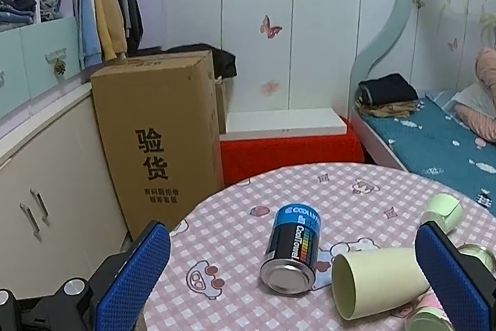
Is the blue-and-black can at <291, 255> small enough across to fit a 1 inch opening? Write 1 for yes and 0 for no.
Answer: 0
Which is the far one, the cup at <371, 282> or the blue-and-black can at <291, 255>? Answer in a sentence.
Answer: The blue-and-black can is further.
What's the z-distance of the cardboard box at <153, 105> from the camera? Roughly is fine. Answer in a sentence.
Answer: It's about 40 inches away.
